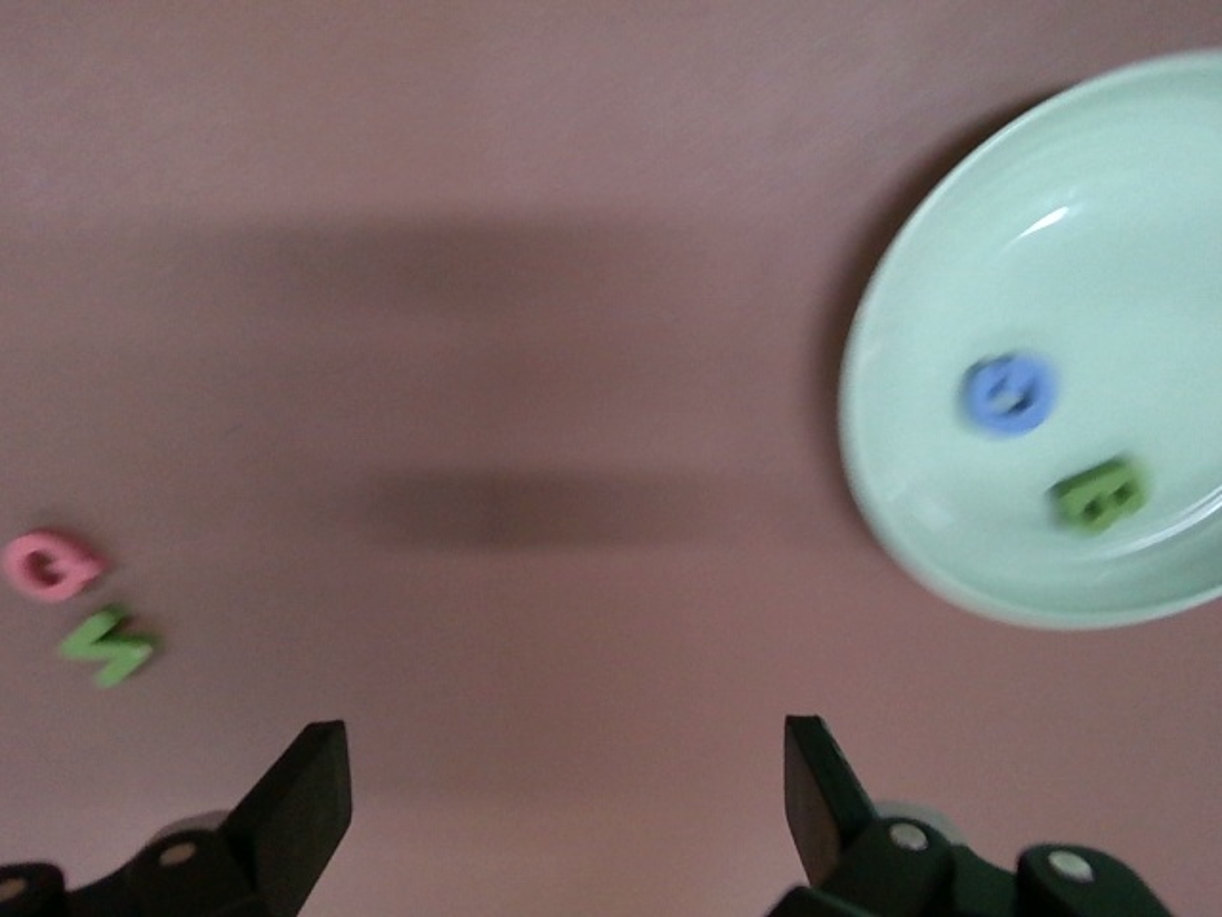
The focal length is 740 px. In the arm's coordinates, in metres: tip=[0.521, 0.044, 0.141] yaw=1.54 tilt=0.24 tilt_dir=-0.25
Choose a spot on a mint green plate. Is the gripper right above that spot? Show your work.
Mint green plate: pixel (1066, 247)
Going straight down, the gripper lands at: (603, 485)
Offset right in the picture ≈ 0.166 m
Offset up in the picture ≈ 0.093 m
Picture right, in the arm's axes = (cos(yaw), sin(yaw)) = (cos(1.54), sin(1.54)) = (0.031, 1.000)
Picture up, in the arm's axes = (-sin(yaw), cos(yaw)) = (-1.000, 0.031)
Move = offset right × picture right + offset up × picture up = 0.166 × (0.031, 1.000) + 0.093 × (-1.000, 0.031) = (-0.088, 0.169) m
Goal = tip + move = (0.521, 0.044) + (-0.088, 0.169) = (0.433, 0.213) m
Length of the move = √((-0.088)² + 0.169²) = 0.191 m
Lined up (within 0.02 m)? 0.191 ≥ 0.02, so no
